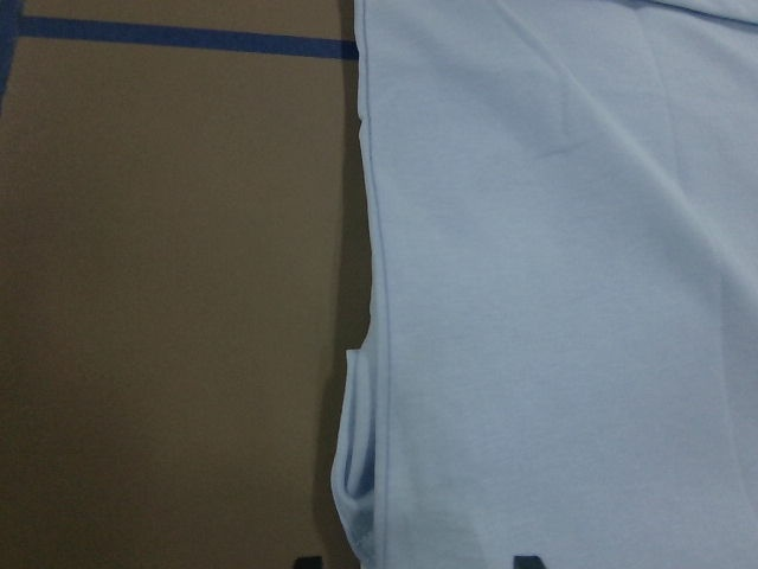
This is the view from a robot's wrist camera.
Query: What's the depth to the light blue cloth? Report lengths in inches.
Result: 8.2
